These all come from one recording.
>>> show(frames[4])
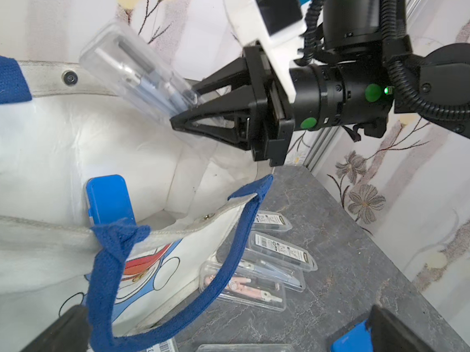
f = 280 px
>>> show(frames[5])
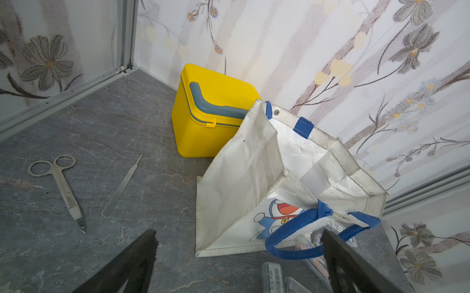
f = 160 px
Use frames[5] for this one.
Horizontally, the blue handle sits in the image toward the right.
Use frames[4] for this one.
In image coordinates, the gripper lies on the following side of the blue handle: right.
